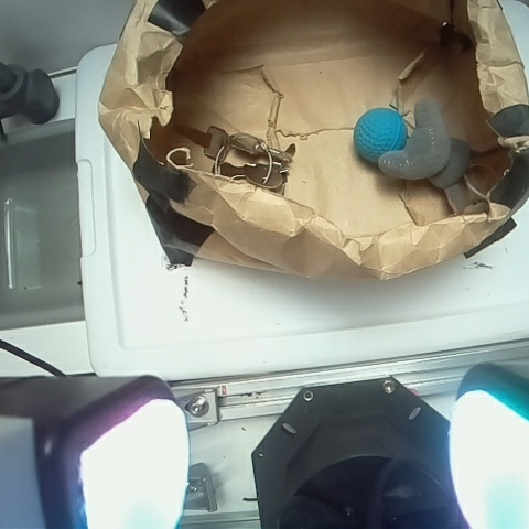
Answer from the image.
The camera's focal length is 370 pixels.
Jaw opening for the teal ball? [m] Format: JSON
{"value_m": 0.042}

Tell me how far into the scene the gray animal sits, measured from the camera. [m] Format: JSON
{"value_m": 0.257}

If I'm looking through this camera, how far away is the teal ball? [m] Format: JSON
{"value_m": 0.269}

